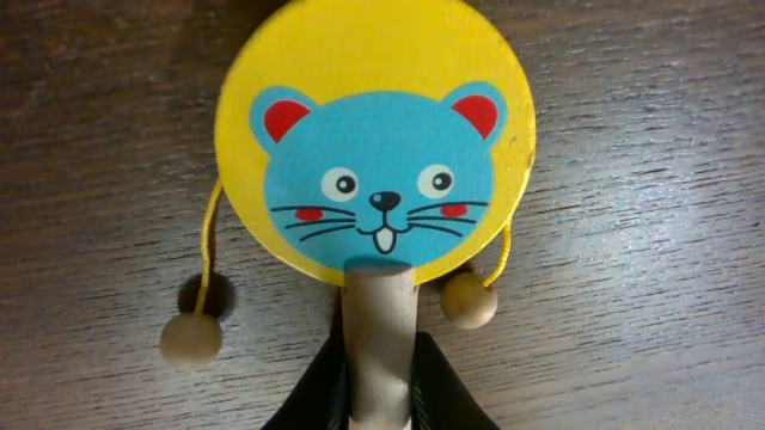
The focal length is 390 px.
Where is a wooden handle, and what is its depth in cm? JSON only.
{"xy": [380, 292], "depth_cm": 7.5}
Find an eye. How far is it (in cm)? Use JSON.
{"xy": [436, 177], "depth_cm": 6.8}
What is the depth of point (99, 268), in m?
0.08
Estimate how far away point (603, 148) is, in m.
0.08
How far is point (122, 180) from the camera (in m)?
0.07
